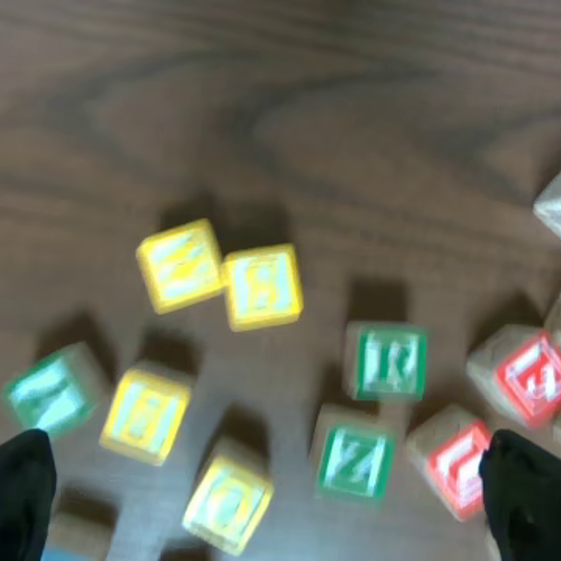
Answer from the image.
In pixel coordinates where y counts downward from the top row, which of the yellow cube at (178,257) or the yellow block at (151,396) has the smaller y value?
The yellow cube.
If this image were mirrored top-to-bottom, would the green-lettered cube at (387,345) then be to the right or left of the yellow cube at (178,257)?
Right.
If the column index for the yellow cube at (178,257) were accidentally copied from the green-lettered cube at (387,345), would it be too small or too large, with columns numbered left to right?
Too large.
Suppose a camera move to centre the yellow block at (151,396) is too small. Which side of centre will the yellow block at (151,396) still be on, right or left?
Left.
